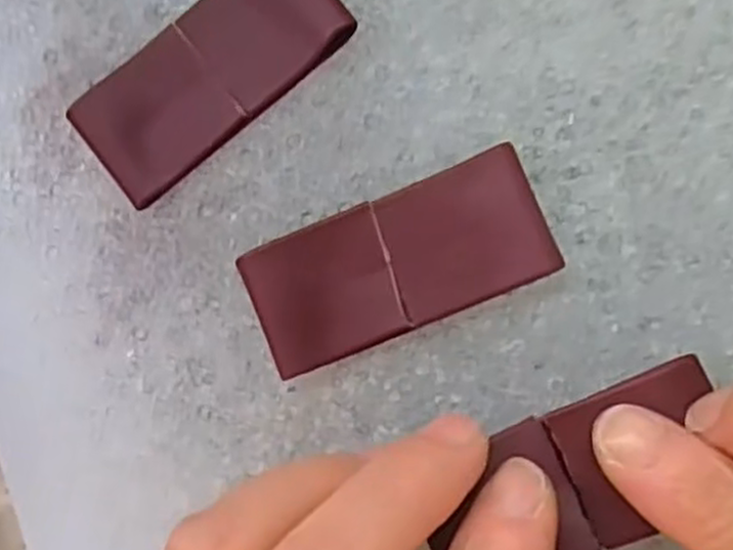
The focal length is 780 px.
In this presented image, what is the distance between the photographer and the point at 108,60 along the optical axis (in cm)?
17.3

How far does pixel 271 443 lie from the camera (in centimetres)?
16.4

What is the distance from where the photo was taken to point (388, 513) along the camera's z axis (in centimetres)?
12.7

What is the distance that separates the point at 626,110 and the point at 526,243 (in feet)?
0.11

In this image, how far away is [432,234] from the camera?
159mm

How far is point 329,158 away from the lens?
0.547 feet

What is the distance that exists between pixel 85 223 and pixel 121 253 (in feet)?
0.04

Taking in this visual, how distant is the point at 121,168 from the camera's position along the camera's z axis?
6.49 inches

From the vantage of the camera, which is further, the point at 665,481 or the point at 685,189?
the point at 685,189

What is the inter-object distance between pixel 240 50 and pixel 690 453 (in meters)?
0.12

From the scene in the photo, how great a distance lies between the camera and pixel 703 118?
16.1 centimetres

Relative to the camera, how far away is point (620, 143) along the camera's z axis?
0.531ft

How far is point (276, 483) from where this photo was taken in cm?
13.9

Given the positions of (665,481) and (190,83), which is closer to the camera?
(665,481)

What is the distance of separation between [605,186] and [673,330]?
0.101ft

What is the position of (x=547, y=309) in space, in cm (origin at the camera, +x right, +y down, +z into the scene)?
(3.6, 0.7, 16.1)

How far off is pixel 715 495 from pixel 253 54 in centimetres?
12.0

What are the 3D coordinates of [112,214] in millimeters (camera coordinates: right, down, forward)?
(-57, -13, 169)

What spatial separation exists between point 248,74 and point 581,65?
0.07 meters

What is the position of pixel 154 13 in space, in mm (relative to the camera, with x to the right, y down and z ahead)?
(-48, -59, 171)
